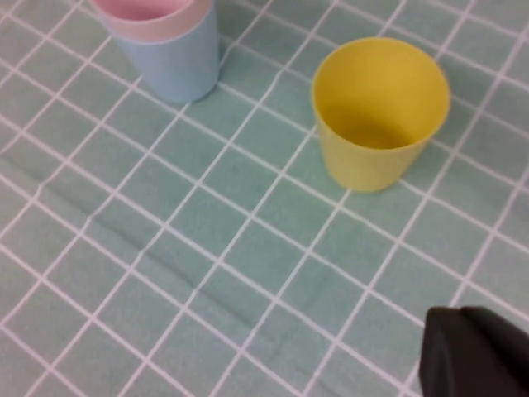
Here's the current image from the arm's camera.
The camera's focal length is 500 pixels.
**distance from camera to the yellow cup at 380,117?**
35.0 centimeters from the camera.

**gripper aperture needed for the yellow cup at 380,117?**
Probably around 7.8 centimeters.

